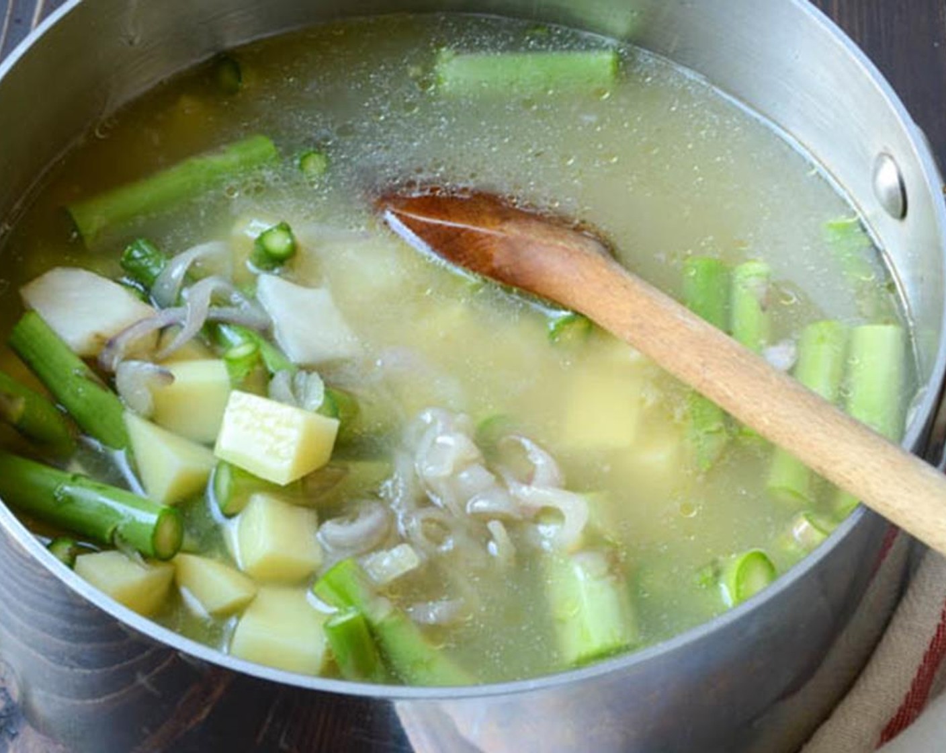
Along the camera's viewing axis, the translucent onion slice @ [183, 266] is 21.6 in out.
Along the camera's viewing axis, the metal rivet on pot @ [889, 187] is 22.1 in out.
Along the camera's viewing axis, the asparagus spear @ [713, 312] is 21.7 in out.
